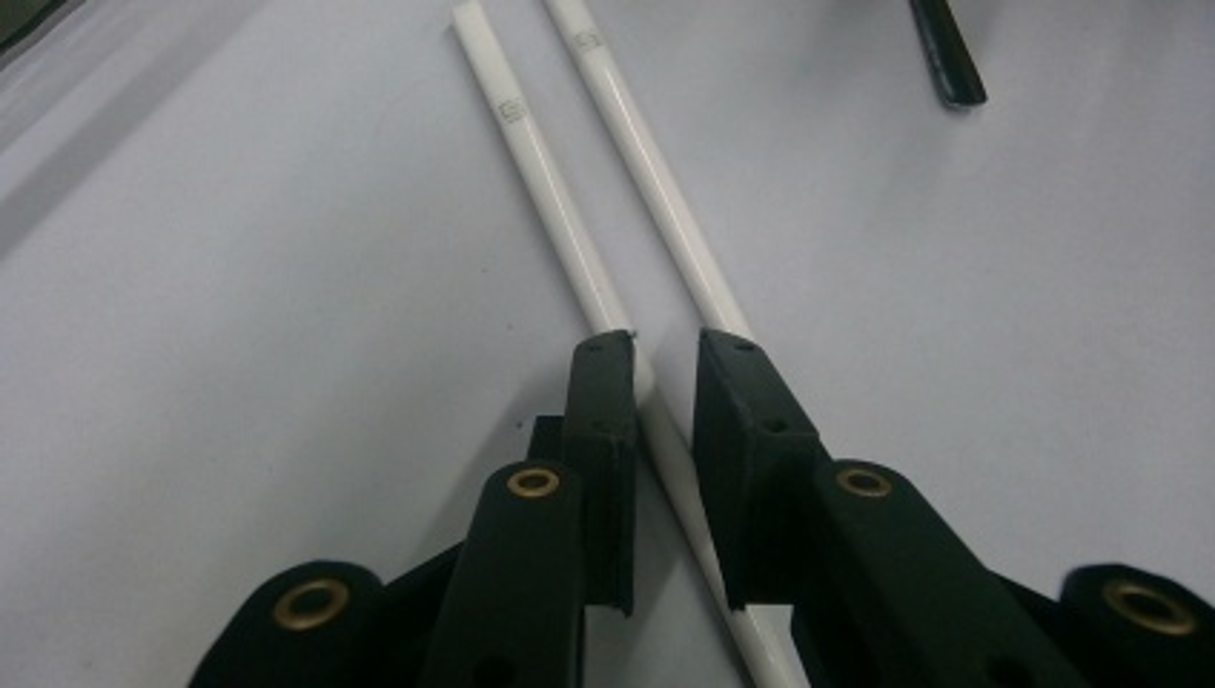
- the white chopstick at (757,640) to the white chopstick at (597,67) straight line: 119 millimeters
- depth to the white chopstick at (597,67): 138 millimeters
